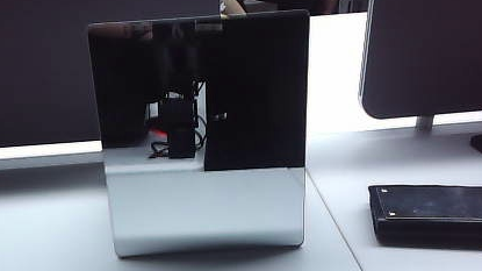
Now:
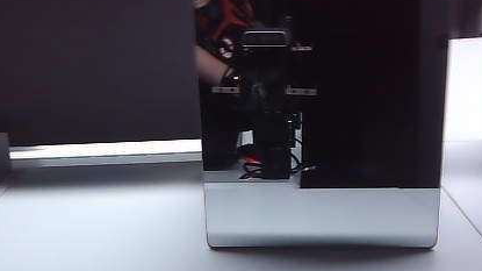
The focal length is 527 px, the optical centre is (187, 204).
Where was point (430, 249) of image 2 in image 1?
[299, 247]
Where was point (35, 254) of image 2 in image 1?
out of view
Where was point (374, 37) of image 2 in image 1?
[246, 79]
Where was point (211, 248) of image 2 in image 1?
[119, 257]
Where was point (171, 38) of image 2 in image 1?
[69, 48]
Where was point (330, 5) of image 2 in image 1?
[208, 52]
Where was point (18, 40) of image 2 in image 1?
out of view
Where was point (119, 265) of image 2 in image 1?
out of view
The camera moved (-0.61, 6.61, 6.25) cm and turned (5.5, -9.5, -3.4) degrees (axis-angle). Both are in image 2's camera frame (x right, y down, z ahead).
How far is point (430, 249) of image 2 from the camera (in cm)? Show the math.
Same point in image 1: (299, 247)
Lens distortion: small
Corrected for the turn = (299, 247) rotated by (-5.5, 9.5, 3.4) degrees = (392, 312)
Shift in y = 312 − 249 = 63 px
Pixels from centre = 312 − 204 = 108 px
Depth = (focal length × move down − pixels from centre × move ahead) / shift = (527 × 6.61 − 108 × 6.25) / 63 = (3483.47 − 675) / 63 = 2808.47 / 63 = 44.6 cm
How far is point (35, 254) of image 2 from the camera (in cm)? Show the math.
Same point in image 1: out of view, so can't triangulate
Depth ≈ 49.8 cm
